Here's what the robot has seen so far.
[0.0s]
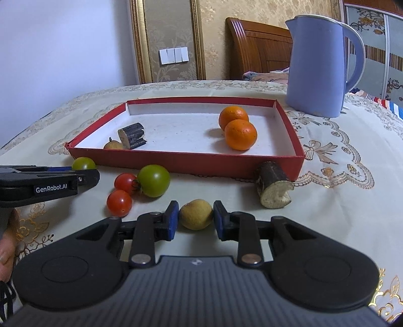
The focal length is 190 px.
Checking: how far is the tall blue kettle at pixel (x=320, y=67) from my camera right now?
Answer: ~11.9 inches.
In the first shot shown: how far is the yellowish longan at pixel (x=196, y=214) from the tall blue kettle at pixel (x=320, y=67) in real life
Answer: ~15.5 inches.
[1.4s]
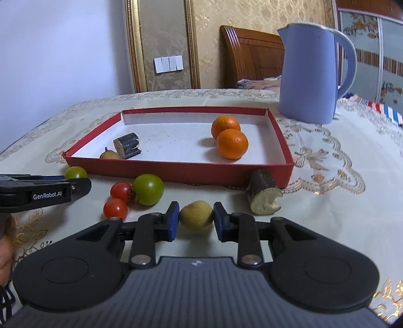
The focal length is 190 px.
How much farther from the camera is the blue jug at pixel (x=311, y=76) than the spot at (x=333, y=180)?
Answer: ~4.9 inches.
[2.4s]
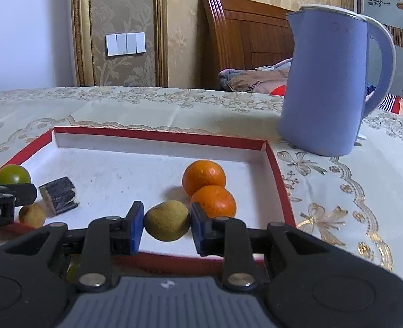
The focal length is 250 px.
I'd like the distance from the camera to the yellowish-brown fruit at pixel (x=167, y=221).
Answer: ~5.0 inches.
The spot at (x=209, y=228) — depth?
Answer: ~4.1 inches.
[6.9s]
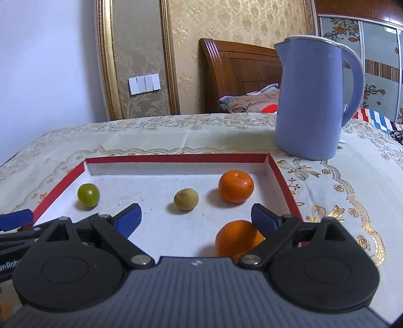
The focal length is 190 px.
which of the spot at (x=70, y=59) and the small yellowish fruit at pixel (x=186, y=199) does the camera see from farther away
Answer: The spot at (x=70, y=59).
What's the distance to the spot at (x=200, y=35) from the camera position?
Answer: ~41.8 inches.
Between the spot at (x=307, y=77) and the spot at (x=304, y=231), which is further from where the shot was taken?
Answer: The spot at (x=307, y=77).
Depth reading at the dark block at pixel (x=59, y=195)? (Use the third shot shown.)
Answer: ~8.6 inches.
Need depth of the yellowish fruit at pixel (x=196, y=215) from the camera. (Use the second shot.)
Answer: ~5.1 inches.
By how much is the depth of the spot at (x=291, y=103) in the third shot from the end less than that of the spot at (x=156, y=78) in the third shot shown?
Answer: 28.5 inches.
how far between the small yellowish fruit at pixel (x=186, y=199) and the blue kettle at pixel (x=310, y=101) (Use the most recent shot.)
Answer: ~10.7 inches.
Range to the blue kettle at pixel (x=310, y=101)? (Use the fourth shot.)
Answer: ~11.1 inches.
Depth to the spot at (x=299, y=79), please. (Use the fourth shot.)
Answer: ~11.1 inches.
